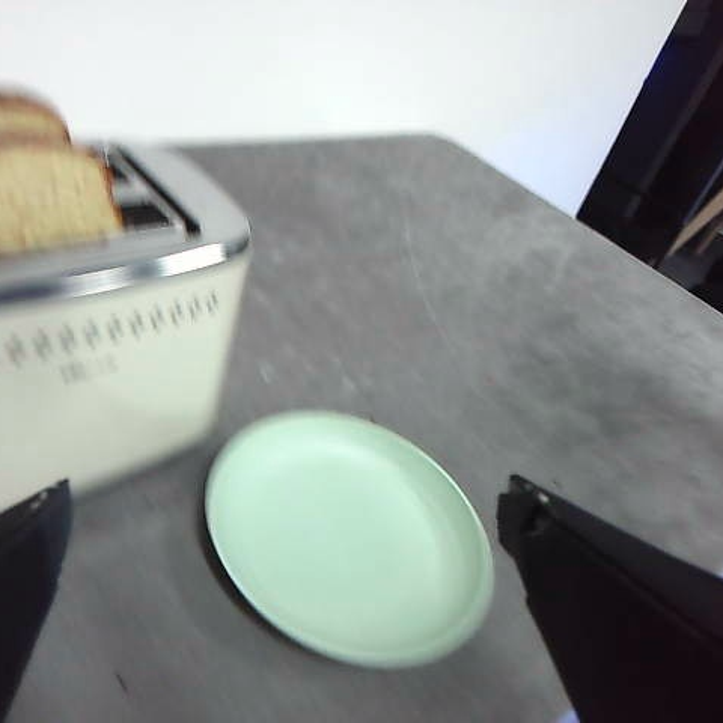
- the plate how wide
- approximately 8.4 in
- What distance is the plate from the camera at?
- approximately 19.3 in
